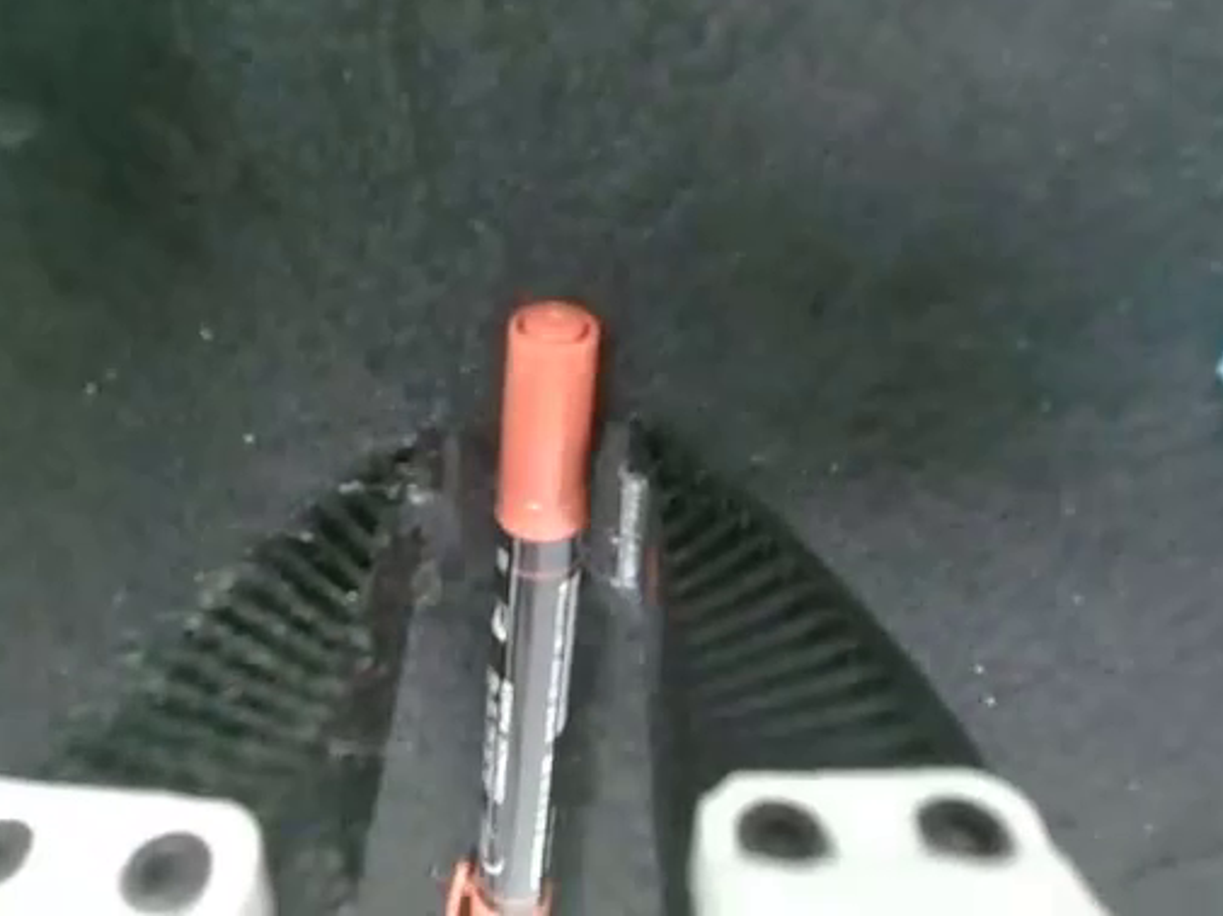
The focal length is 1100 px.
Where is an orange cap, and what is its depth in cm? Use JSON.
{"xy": [555, 335], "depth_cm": 13.4}
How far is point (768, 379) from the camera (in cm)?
13.9
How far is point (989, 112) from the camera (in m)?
0.120
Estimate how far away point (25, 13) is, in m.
0.123
